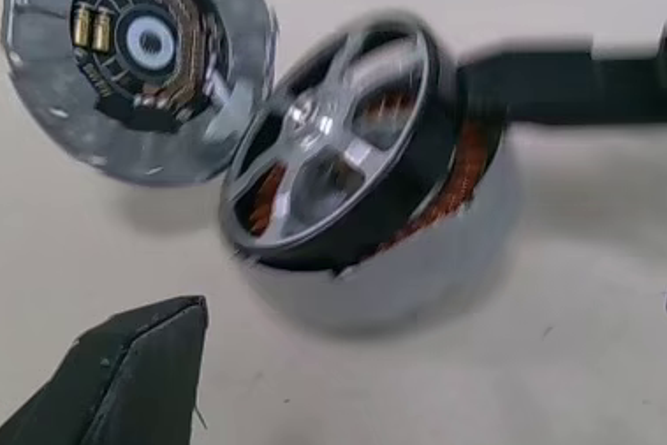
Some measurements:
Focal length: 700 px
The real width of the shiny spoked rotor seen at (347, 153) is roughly seven centimetres.
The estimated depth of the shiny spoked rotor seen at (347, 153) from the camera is eighteen centimetres.
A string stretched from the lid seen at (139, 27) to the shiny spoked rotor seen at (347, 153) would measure seven centimetres.
